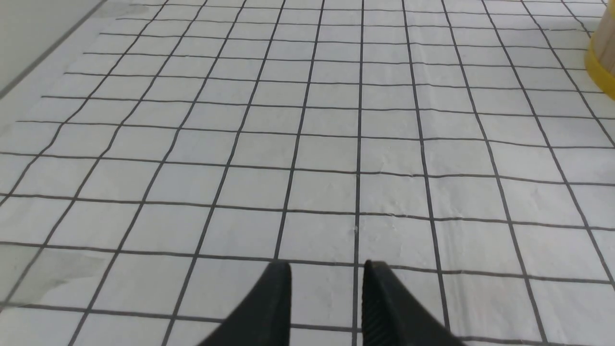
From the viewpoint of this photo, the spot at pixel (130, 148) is 36 centimetres away.
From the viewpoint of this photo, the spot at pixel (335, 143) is 37 centimetres away.
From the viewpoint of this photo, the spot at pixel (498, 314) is 25 centimetres away.
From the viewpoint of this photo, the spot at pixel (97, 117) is 40 centimetres away.
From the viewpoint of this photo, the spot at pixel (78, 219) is 31 centimetres away.
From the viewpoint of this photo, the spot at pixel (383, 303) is 9 centimetres away.
